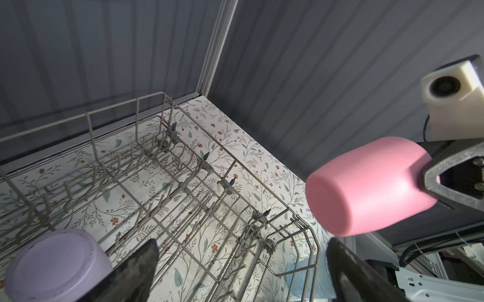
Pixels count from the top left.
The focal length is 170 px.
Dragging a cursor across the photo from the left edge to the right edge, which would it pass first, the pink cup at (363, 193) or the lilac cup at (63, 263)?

the lilac cup

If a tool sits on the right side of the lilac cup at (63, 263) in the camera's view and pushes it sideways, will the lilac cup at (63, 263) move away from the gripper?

yes

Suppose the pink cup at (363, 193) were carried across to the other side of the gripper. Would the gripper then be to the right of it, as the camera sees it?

yes

